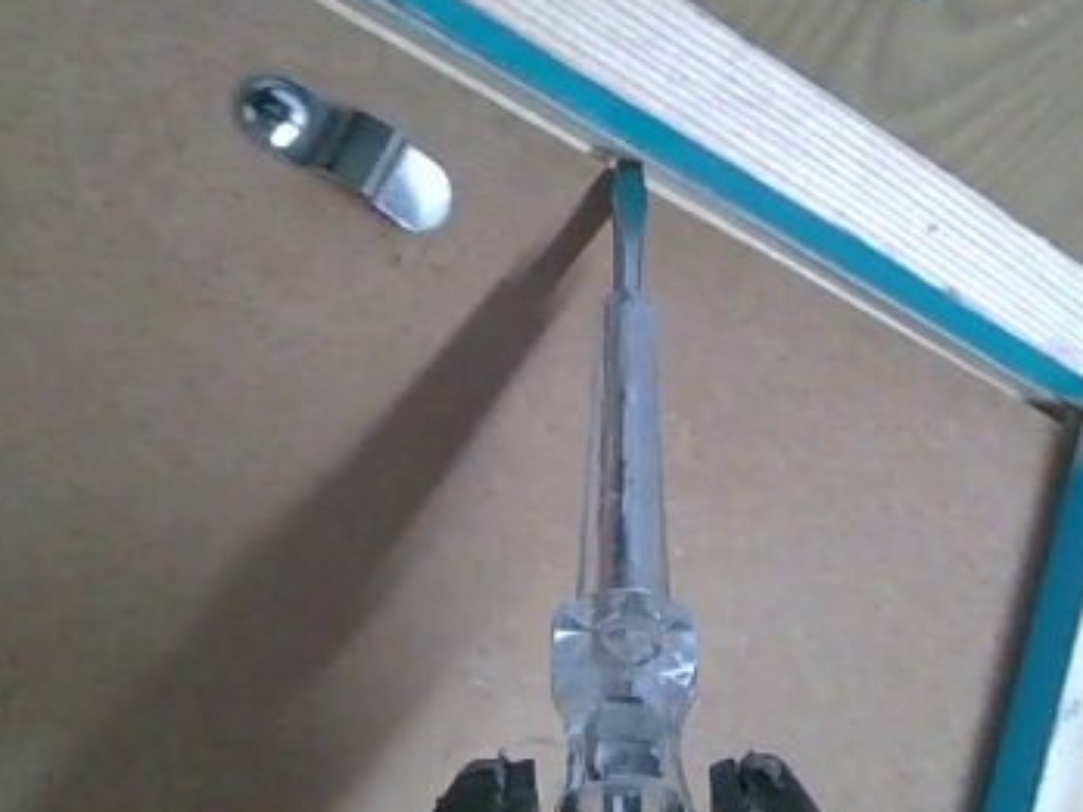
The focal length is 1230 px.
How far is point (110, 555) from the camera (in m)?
0.119
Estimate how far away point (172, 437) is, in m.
0.122
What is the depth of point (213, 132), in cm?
12.5
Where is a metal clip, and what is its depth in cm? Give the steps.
Pixel: (303, 129)
Edges: (240, 88), (449, 206)
Span in the image = √((449 − 240)² + (206 − 88)²) = 240 px
Physical span ≈ 2.5 cm
Distance from the camera = focal length × physical span ÷ span in the image = 1230 × 2.5 ÷ 240 = 12.8 cm
